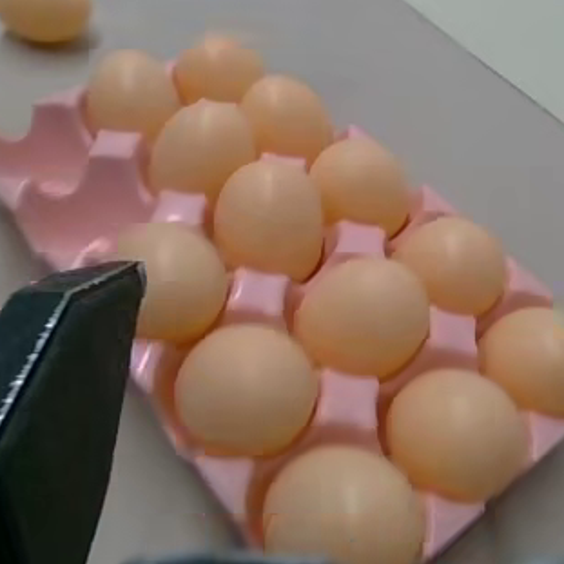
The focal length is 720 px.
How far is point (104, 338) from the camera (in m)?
0.083
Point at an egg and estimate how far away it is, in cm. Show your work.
Location: (343, 506)
Edge pixels: (277, 477), (418, 560)
Apparent size = √((418 − 277)² + (560 − 477)²) = 164 px
Actual size ≈ 4.2 cm
Distance = focal length × actual size ÷ apparent size = 720 × 4.2 ÷ 164 = 18.4 cm
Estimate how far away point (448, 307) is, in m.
0.245
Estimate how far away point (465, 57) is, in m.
0.419
